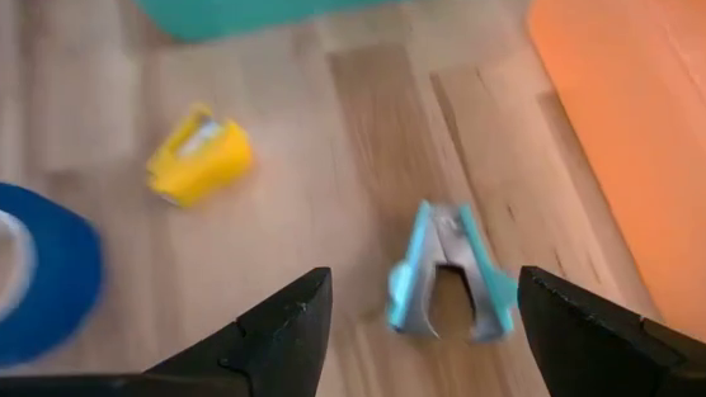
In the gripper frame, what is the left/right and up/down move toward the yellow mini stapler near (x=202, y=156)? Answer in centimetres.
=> 8.3 cm left; 2.1 cm up
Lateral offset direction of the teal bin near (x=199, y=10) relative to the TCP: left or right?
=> left
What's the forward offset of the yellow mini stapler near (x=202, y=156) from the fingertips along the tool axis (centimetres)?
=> 5.8 cm
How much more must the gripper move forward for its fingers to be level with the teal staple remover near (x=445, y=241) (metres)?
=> 0.048 m
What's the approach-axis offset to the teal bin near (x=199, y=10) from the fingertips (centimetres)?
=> 10.3 cm
